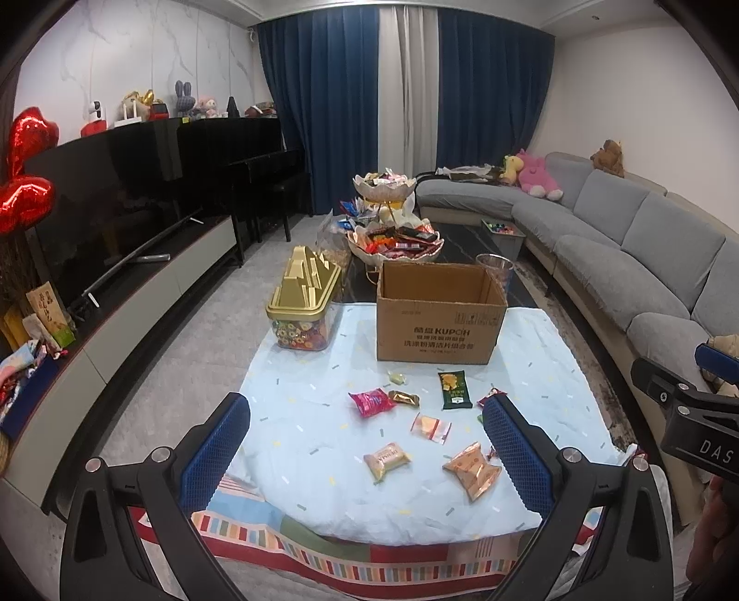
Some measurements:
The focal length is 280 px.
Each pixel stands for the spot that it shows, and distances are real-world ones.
Distance, pixel 495,247 to pixel 260,250? It's about 1.73 m.
Work out how far pixel 335,481 is from the camera's viewpoint. 0.36 m.
Depth-wise, which is further back, pixel 260,250 or pixel 236,205? That would be pixel 260,250.
the depth at pixel 495,247? It's 1.04 m away.
How far is pixel 298,130 from me, looking through this camera? Depth: 2.34 m.
